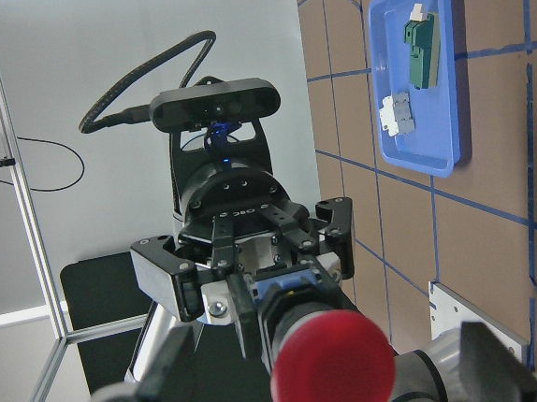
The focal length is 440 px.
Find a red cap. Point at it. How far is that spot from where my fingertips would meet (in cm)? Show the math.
Where the fingertips would meet: at (324, 334), depth ≈ 16.0 cm
Red cap: at (338, 359), depth ≈ 12.9 cm
Ahead = object depth - fingertip depth = 12.9 - 16.0 = -3.1 cm
Right of the fingertips ≈ 0.2 cm
Down from the fingertips ≈ -0.4 cm
Total distance = √(ahead² + right² + down²) = √((-3.1)² + 0.2² + (-0.4)²) = 3.1 cm
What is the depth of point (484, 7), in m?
0.610
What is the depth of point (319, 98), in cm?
135.7
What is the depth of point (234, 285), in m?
0.194
